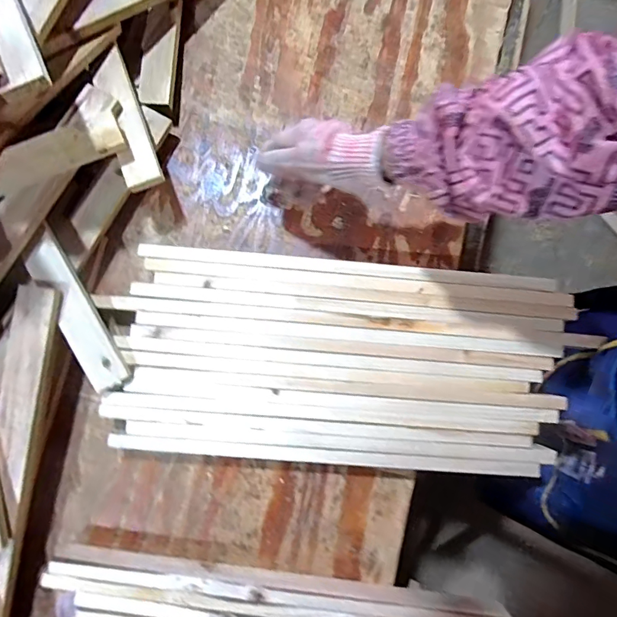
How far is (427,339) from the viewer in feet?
1.65

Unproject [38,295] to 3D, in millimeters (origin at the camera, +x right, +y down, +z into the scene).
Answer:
(-299, -14, 478)

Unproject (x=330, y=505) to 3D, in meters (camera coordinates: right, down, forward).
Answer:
(0.027, 0.236, 0.516)

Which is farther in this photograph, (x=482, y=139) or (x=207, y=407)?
(x=207, y=407)

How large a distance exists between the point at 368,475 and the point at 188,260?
1.109 ft

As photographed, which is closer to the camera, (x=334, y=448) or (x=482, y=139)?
(x=482, y=139)

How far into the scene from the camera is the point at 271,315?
509mm

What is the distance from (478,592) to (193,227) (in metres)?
1.15

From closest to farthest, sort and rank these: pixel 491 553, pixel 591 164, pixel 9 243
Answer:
pixel 591 164, pixel 9 243, pixel 491 553

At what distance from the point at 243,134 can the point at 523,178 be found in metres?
0.37

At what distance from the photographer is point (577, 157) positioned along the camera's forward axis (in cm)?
29.0

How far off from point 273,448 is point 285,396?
0.06 meters

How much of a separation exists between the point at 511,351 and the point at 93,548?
1.786ft

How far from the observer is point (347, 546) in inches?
20.18

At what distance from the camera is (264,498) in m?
0.52

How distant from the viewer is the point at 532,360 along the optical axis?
49.6cm

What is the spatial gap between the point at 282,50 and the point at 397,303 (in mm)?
380

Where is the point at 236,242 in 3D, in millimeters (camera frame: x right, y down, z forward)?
(-93, -85, 558)

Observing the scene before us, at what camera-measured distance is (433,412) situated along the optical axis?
495 mm

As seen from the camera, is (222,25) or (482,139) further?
(222,25)

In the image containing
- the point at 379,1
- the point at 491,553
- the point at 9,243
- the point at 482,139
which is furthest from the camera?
the point at 491,553

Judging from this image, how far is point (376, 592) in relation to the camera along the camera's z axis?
48.6 cm

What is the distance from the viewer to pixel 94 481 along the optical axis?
526 mm
